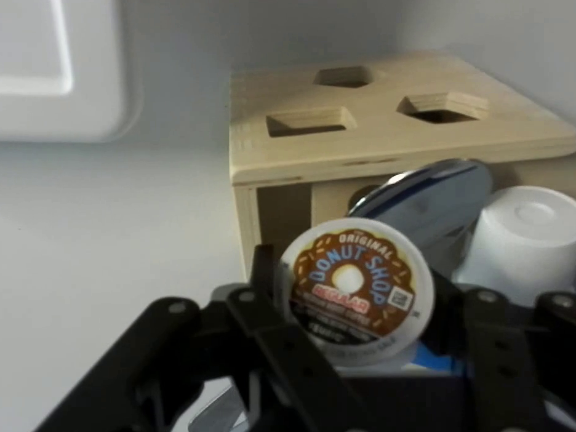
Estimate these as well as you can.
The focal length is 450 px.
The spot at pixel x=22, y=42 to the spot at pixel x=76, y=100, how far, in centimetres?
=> 2.6 cm
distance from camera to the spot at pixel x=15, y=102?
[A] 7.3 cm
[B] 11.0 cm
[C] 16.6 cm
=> [C]
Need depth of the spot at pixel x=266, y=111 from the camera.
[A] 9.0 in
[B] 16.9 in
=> [A]
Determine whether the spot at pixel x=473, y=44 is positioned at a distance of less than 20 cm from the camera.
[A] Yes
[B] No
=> [B]
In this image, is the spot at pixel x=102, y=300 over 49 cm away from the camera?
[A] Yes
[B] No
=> [B]
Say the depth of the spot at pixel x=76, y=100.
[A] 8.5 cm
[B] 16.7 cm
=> [B]
